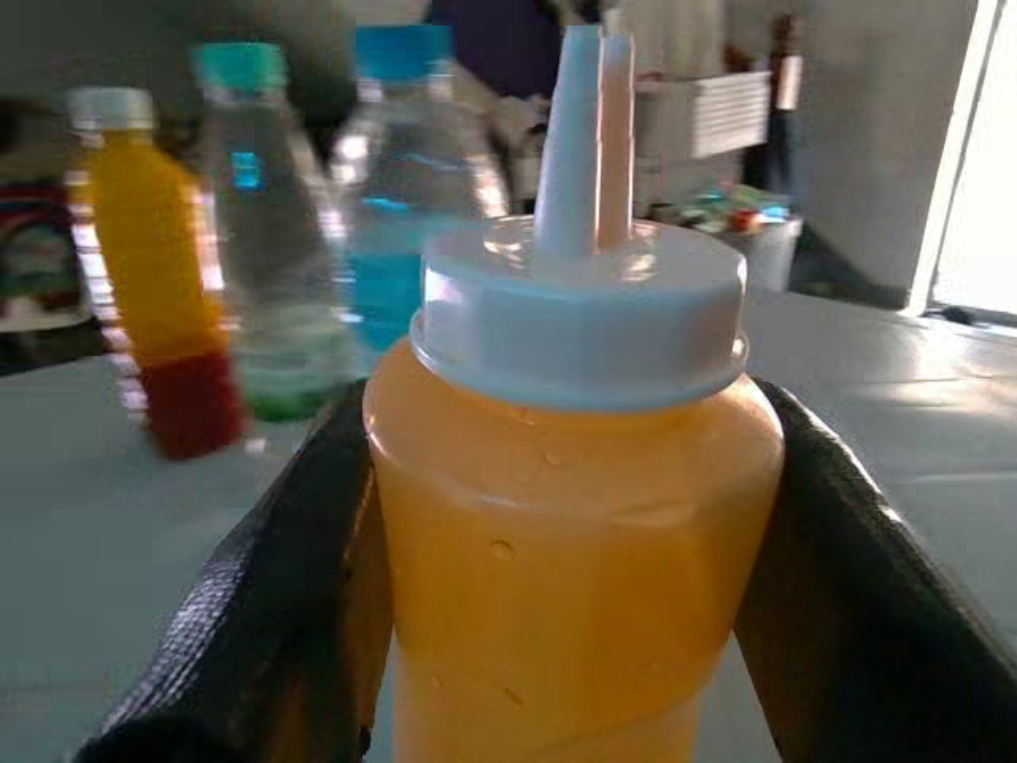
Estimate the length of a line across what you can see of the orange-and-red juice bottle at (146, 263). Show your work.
Physical span ≈ 19.7 cm
Opposite edges: (111, 88), (186, 457)
Span in pixels = sqrt((186 - 111)^2 + (457 - 88)^2) = 377 px
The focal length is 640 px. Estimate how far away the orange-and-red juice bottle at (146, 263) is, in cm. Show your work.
Depth = focal length * physical span / span in pixels = 640 * 19.7 / 377 = 33.4 cm
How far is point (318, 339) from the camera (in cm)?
30.1
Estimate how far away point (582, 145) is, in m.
0.061
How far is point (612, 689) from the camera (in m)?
0.069
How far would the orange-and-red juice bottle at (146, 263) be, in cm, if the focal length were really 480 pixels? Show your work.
Depth = focal length * physical span / span in pixels = 480 * 19.7 / 377 = 25.1 cm
